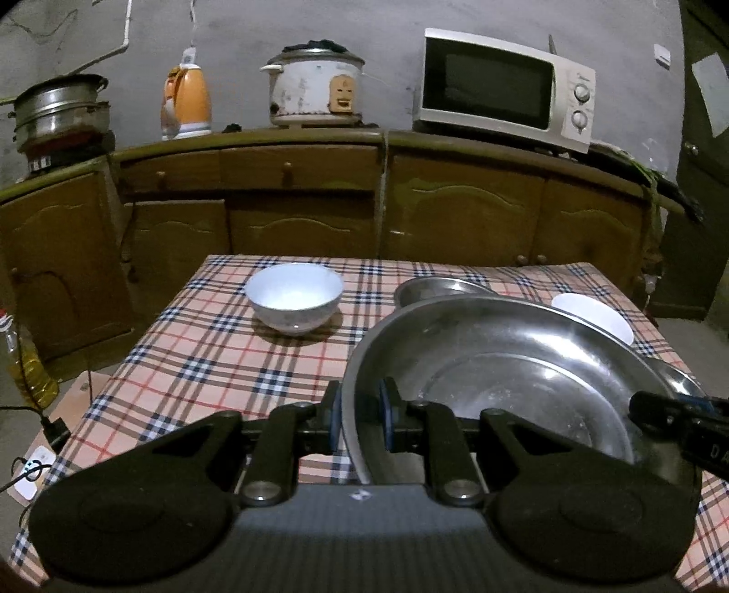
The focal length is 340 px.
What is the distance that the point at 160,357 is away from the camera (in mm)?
384

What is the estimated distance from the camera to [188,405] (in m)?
0.34

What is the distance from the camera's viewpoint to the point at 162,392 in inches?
13.40

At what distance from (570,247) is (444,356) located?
750 millimetres

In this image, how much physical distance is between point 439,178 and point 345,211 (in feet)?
0.77

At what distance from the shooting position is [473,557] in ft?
0.14

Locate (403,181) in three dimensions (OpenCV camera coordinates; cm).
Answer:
(9.1, -29.4, 72.9)

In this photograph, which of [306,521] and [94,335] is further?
[94,335]

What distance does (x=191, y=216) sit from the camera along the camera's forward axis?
79.9 centimetres

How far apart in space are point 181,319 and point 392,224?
1.706ft

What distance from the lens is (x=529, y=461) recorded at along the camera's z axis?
0.07 m

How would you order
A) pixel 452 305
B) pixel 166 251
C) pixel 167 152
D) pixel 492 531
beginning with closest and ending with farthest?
pixel 492 531 → pixel 452 305 → pixel 167 152 → pixel 166 251

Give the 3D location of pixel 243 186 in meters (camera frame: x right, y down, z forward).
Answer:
(-0.289, -0.300, 0.743)

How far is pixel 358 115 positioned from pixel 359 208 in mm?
351

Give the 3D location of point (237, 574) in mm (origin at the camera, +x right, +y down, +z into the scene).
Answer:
(-19, 39, 37)

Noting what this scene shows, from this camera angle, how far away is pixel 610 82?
2.765ft

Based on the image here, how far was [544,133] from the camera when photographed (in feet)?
2.24

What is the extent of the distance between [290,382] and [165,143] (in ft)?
2.49

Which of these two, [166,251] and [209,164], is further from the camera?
[166,251]

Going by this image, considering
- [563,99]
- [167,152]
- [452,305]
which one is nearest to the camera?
[452,305]

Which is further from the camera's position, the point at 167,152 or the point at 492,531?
the point at 167,152

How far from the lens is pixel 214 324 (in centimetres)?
46.4

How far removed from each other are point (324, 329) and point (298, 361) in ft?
0.25
